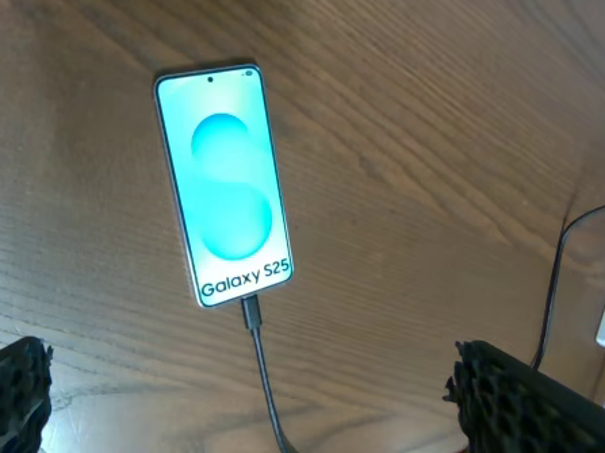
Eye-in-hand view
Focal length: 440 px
| L/R offset from the jaws to the phone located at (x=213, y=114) | Left: 0.023 metres. |
| vertical end effector jog to the phone in wrist frame | Up: 0.007 metres. |
